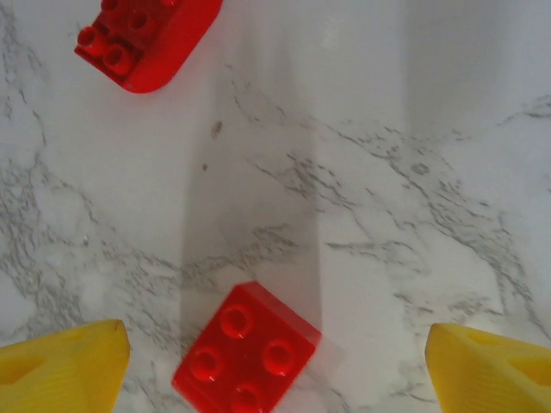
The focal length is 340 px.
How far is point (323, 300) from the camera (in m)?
0.12
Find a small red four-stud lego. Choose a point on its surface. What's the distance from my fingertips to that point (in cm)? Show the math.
Where the fingertips would meet: pixel (277, 340), depth ≈ 9.3 cm
Small red four-stud lego: pixel (245, 354), depth ≈ 10.0 cm
Ahead = object depth - fingertip depth = 10.0 - 9.3 = 0.7 cm
Right of the fingertips ≈ -0.9 cm
Down from the fingertips ≈ 0.7 cm
Straight-line distance = √(ahead² + right² + down²) = √(0.7² + (-0.9)² + 0.7²) = 1.3 cm
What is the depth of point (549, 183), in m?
0.11
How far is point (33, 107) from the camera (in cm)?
16.2
